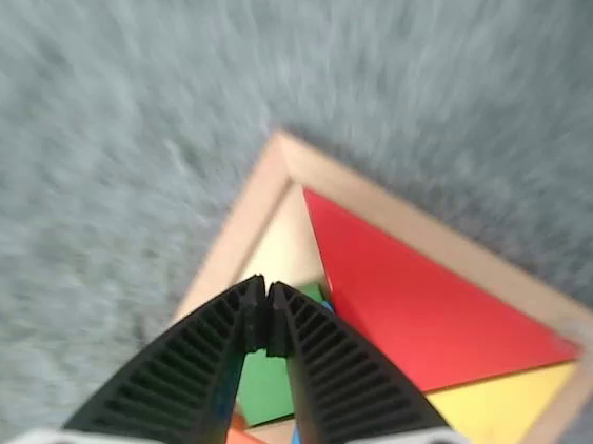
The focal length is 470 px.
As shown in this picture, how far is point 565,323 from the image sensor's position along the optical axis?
14.0 centimetres

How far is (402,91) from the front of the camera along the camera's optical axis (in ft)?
0.450

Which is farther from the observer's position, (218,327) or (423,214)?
(423,214)

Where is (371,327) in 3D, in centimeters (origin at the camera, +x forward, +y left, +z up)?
(14.3, -2.3, -3.2)

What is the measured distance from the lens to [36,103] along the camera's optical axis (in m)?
0.144

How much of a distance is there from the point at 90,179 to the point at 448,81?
0.365ft

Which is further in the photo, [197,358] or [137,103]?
[137,103]

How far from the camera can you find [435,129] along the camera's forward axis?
139mm

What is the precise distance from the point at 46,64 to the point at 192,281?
7.8cm

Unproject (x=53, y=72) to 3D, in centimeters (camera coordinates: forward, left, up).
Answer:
(14.2, 7.2, 4.5)

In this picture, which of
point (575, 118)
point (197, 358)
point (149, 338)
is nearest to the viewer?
point (197, 358)

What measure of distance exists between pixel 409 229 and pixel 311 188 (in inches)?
1.21

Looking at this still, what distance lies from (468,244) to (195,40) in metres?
0.099

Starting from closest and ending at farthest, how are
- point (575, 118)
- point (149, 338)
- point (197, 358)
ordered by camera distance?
point (197, 358) < point (575, 118) < point (149, 338)

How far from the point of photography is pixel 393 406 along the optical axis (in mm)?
86

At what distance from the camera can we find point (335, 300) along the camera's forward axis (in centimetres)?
14.2

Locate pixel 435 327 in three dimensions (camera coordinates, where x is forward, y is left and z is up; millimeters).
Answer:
(142, -42, -32)

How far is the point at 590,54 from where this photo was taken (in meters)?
0.132

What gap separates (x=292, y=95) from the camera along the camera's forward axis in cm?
13.9

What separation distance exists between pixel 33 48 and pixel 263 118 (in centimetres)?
7.1

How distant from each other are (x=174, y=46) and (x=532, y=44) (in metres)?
0.102

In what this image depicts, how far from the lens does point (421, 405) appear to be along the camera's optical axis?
0.085m

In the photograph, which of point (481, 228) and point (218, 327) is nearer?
point (218, 327)
